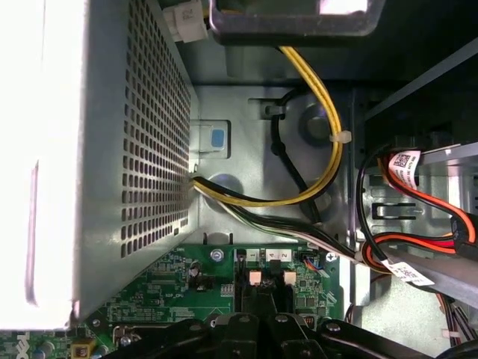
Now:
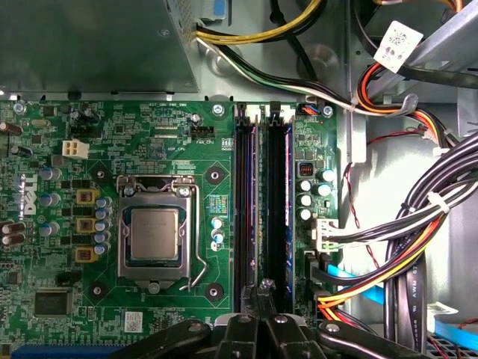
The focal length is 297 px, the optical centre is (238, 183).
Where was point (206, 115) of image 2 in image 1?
[205, 260]
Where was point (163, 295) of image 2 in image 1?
out of view
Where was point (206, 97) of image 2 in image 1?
[205, 236]
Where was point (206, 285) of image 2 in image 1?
out of view
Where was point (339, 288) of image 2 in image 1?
out of view
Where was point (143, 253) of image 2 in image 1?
out of view
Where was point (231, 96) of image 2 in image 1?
[230, 234]
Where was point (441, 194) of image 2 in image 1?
out of view
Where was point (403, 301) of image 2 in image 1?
out of view
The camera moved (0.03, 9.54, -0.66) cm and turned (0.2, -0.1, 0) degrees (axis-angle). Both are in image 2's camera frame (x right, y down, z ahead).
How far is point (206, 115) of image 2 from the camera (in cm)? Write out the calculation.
Match in image 1: (205, 260)
Lens distortion: small
With the camera's turn undone = (205, 260) rotated by (-0.2, 0.1, 0) degrees = (205, 261)
Parallax in y = 261 - 115 = 146 px
Pixels from centre = 261 - 183 = 78 px
Depth = (focal length × move down - pixels from centre × move ahead) / parallax = (297 × 9.54 - 78 × (-0.66)) / 146 = (2833.38 - (-51.48)) / 146 = 2884.86 / 146 = 19.8 cm
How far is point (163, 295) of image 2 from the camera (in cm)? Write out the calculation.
Match in image 1: out of view, so can't triangulate
Depth ≈ 19.1 cm
